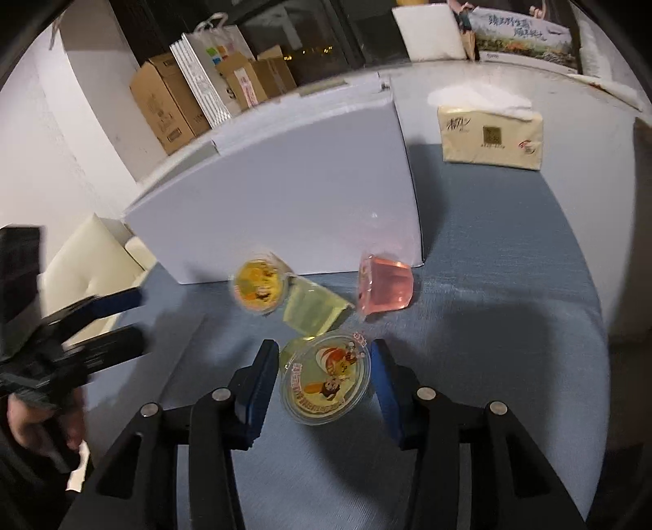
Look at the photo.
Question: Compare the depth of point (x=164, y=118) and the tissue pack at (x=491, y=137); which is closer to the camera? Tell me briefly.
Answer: The tissue pack at (x=491, y=137) is closest.

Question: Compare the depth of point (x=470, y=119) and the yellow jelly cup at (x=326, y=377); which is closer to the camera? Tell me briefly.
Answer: The yellow jelly cup at (x=326, y=377) is closest.

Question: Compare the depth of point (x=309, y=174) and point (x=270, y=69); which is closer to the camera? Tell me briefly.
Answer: Point (x=309, y=174) is closest.

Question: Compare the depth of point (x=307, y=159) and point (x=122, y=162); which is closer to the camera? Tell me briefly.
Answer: Point (x=307, y=159) is closest.

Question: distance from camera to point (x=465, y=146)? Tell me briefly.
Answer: About 9.1 inches.

